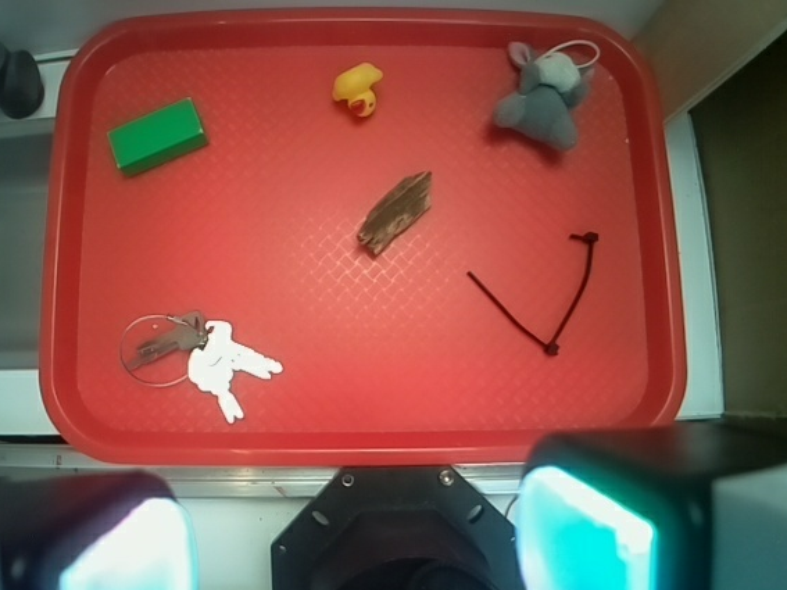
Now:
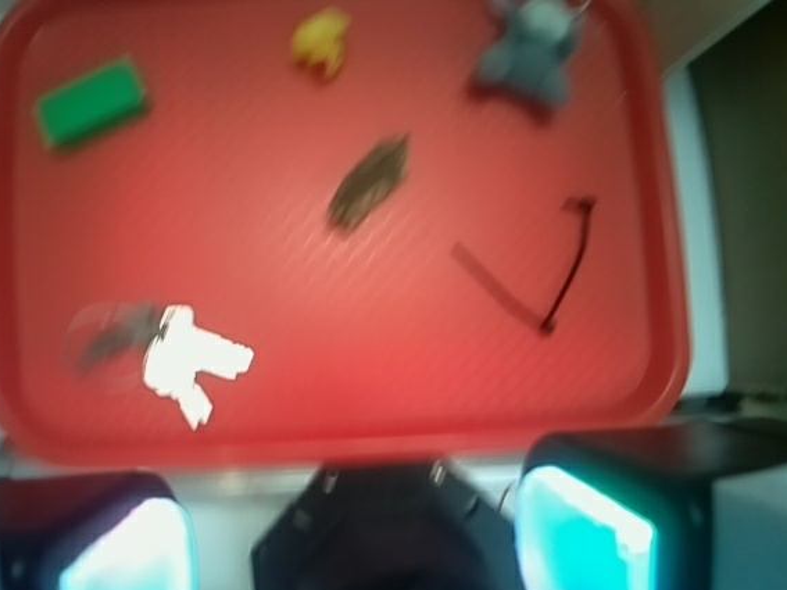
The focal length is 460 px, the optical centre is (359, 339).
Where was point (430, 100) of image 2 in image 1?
[451, 142]
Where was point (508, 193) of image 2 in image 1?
[519, 227]
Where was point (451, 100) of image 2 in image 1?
[470, 142]
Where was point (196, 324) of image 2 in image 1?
[234, 334]
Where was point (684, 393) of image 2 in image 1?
[682, 414]
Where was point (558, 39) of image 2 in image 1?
[569, 89]
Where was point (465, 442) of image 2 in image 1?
[473, 451]
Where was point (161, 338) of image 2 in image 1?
[202, 346]
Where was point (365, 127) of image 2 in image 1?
[392, 164]
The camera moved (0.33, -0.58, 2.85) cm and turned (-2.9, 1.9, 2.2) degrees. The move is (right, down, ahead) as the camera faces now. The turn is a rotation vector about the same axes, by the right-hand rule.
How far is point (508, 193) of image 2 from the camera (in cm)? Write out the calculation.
In image 1: (519, 227)
Lens distortion: small
With the camera's turn undone = (519, 227) rotated by (2.9, -1.9, -2.2) degrees = (499, 198)
Parallax in x = 499 - 508 = -9 px, too small to triangulate
Depth ≈ 27.6 cm
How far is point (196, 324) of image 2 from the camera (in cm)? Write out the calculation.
In image 1: (234, 334)
Lens distortion: small
With the camera's turn undone = (234, 334) rotated by (2.9, -1.9, -2.2) degrees = (217, 316)
Parallax in x = 217 - 196 = 21 px
Pixels from centre = 217 - 359 = -142 px
Depth = (focal length * move right - pixels from centre * move ahead) / parallax = (460 * 0.33 - (-142) * 2.85) / 21 = (151.8 - (-404.7)) / 21 = 556.5 / 21 = 26.5 cm
